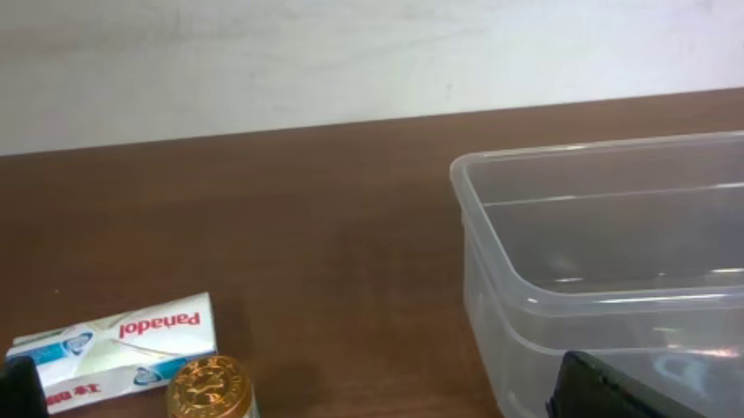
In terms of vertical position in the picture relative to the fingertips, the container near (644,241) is further up.
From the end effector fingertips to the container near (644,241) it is 31.2 centimetres.
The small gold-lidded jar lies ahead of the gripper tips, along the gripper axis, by 10.3 centimetres.
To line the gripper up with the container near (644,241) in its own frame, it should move 21.1 centimetres right and 9.6 centimetres down.
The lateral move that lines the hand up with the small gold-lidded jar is 4.2 centimetres left.
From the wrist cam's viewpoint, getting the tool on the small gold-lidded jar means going down.
